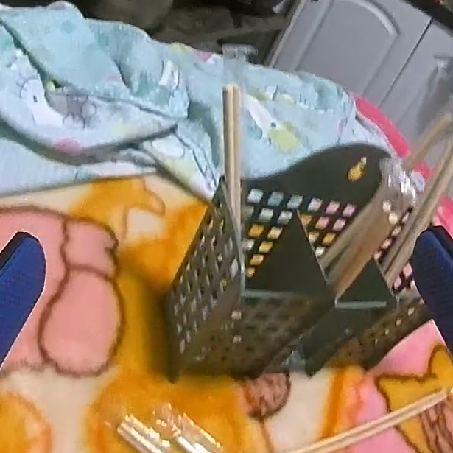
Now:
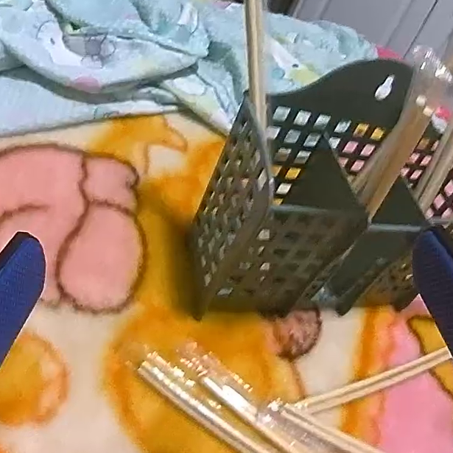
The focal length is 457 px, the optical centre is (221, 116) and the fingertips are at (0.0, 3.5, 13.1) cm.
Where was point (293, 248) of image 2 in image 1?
[264, 323]
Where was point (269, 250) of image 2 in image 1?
[241, 325]
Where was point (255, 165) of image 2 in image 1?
[229, 251]
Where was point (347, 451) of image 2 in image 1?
out of view
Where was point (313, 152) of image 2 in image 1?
[285, 228]
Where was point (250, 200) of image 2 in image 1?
[223, 280]
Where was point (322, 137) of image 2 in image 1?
[295, 214]
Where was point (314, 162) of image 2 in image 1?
[286, 237]
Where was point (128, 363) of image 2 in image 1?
[107, 423]
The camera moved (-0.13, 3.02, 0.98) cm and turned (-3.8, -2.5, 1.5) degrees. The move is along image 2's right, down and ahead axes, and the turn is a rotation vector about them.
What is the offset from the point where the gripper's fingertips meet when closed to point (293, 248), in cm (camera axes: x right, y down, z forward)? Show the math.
Same point in image 1: (264, 323)
Lens distortion: too large to triangulate
Depth by eye ≈ 23.2 cm
Right of the camera ≈ 3.8 cm
Down from the camera ≈ 7.0 cm
From the fingertips = (right, down, depth) - fingertips = (3.8, 7.0, 23.2) - (0.0, 3.5, 13.1) = (3.8, 3.5, 10.1) cm
Between the fingers? no
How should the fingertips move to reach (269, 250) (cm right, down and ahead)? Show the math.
Same point in image 1: (241, 325)
Lens distortion: too large to triangulate
Depth by eye ≈ 23.0 cm
Right of the camera ≈ 2.5 cm
Down from the camera ≈ 7.0 cm
From the fingertips = (right, down, depth) - fingertips = (2.5, 7.0, 23.0) - (0.0, 3.5, 13.1) = (2.5, 3.5, 9.9) cm
Between the fingers? no
